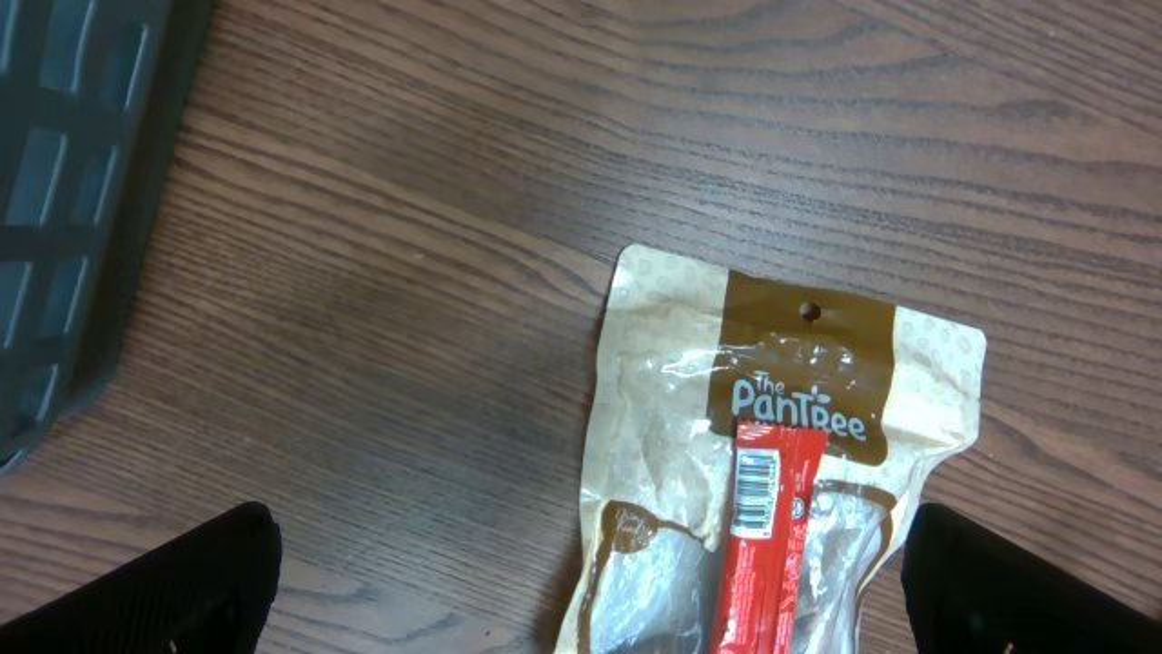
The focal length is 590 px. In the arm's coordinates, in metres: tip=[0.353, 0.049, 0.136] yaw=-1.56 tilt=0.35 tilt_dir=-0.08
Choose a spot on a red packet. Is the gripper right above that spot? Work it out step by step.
Red packet: pixel (776, 451)
Going straight down, the gripper lands at: (568, 372)
Gap right in the image ≈ 0.076 m
Gap up in the image ≈ -0.024 m
Image right, in the arm's axes = (cos(yaw), sin(yaw)) = (cos(-1.56), sin(-1.56)) = (0.011, -1.000)
Image up, in the arm's axes = (-sin(yaw), cos(yaw)) = (1.000, 0.011)
Move = gap right · image right + gap up · image up = 0.076 · (0.011, -1.000) + (-0.024) · (1.000, 0.011) = (-0.023, -0.076) m
New position = tip + move = (0.353, 0.049) + (-0.023, -0.076) = (0.330, -0.027) m
Distance to move = √((-0.023)² + (-0.076)²) = 0.079 m
Lined up (within 0.02 m)? 0.079 ≥ 0.02, so no
